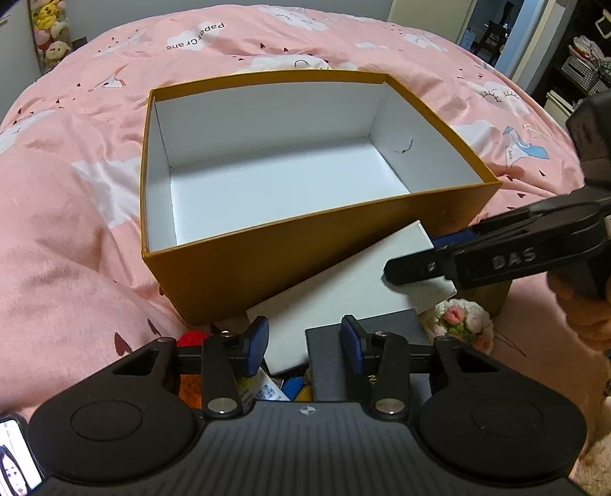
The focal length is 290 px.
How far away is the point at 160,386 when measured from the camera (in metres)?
0.062

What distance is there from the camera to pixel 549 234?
9.0 centimetres

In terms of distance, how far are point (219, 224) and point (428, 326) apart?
22.6 cm

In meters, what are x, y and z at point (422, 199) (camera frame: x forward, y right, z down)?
(0.192, 0.084, -0.040)

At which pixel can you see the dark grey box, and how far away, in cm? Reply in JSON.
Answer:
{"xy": [402, 323], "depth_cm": 16.9}

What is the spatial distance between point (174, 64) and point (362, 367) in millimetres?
645

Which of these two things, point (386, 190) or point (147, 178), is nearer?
point (147, 178)

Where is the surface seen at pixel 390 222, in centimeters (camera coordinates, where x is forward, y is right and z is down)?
(20.0, 6.0, -2.3)

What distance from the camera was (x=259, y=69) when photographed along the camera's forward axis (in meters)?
0.426

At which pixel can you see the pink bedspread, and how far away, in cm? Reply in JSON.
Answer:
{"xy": [76, 214], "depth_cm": 17.9}

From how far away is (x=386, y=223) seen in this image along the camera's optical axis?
0.200m

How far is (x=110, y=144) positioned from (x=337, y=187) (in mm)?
317

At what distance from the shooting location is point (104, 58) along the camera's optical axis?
48.3 cm

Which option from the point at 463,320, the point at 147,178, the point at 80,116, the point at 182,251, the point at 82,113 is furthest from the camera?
the point at 82,113

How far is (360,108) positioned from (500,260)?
32.3 centimetres

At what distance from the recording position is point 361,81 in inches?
12.47

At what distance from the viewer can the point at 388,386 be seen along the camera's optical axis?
0.216 ft

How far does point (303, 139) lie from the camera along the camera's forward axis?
37.3 cm

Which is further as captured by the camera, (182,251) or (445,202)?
(445,202)
